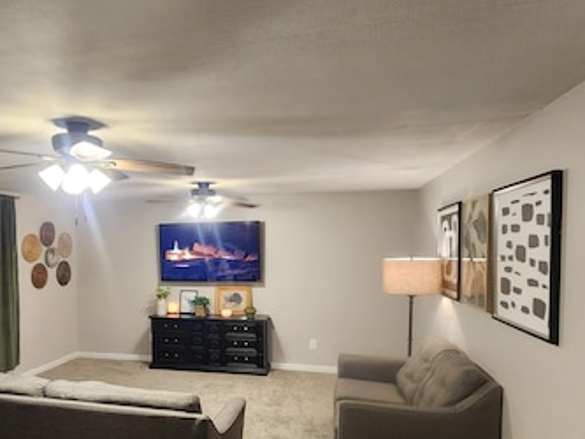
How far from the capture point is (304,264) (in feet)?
19.0

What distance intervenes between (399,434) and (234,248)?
137 inches

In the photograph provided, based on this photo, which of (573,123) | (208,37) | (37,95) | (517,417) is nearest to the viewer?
(208,37)

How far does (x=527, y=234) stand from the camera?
8.08 feet

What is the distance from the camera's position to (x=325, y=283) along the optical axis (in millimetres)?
5743

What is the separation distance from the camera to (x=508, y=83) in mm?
2101

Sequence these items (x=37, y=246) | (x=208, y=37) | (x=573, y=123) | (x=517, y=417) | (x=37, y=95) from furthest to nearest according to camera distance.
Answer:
(x=37, y=246) > (x=517, y=417) > (x=573, y=123) > (x=37, y=95) > (x=208, y=37)

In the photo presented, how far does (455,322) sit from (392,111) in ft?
6.79

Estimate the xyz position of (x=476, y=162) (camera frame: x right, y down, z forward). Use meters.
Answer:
(1.19, -0.36, 3.44)

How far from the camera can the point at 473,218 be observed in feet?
10.7

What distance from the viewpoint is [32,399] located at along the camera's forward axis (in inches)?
84.3

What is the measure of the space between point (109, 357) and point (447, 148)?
4.94 m

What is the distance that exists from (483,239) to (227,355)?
344cm

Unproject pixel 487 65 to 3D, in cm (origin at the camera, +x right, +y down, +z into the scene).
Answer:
(67, -54, 189)

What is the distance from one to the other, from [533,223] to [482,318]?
100 cm

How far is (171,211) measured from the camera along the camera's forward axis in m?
5.95

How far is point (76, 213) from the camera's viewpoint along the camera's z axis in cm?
598

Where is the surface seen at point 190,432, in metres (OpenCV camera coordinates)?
(-0.50, 1.03, 2.06)

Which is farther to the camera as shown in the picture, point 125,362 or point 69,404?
point 125,362

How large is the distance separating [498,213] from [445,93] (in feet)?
3.19

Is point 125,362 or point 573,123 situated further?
point 125,362

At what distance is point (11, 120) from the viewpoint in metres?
2.14

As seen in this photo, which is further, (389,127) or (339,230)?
(339,230)
